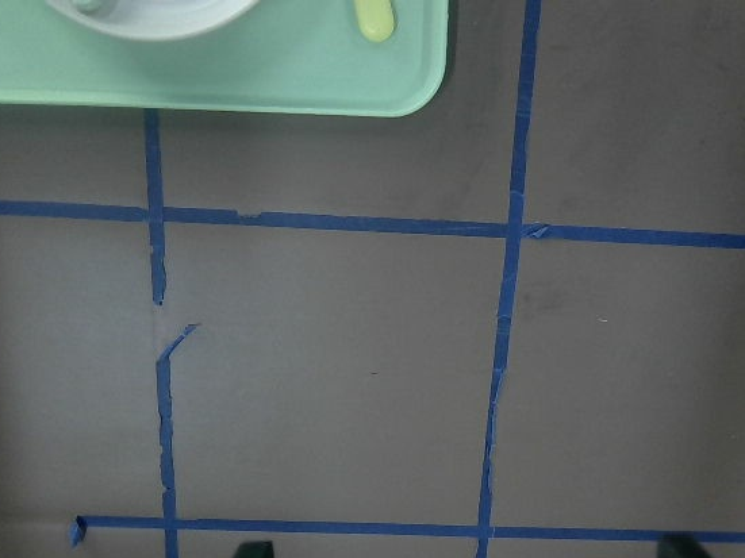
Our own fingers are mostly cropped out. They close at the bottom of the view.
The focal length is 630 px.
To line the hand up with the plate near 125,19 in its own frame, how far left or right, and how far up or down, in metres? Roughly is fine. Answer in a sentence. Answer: Aligning the claw with the plate near 125,19 in the end effector's frame takes 0.19 metres to the left and 0.22 metres up.
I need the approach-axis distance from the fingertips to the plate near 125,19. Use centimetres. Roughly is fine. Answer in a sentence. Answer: The forward distance from the fingertips along the gripper's axis to the plate near 125,19 is 25 centimetres.
